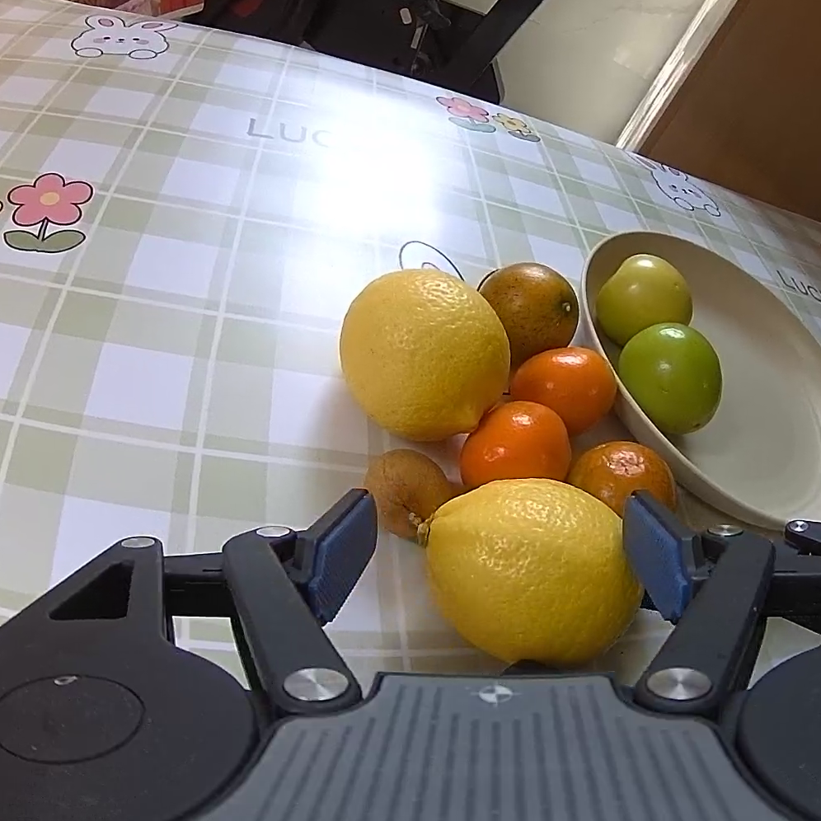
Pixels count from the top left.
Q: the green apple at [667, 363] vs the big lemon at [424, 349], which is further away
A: The green apple is farther.
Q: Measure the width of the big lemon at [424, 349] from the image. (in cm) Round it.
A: It's about 6cm across.
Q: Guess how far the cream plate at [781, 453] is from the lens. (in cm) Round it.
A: The depth is 30cm.
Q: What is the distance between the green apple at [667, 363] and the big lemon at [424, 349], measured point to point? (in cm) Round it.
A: About 11cm.
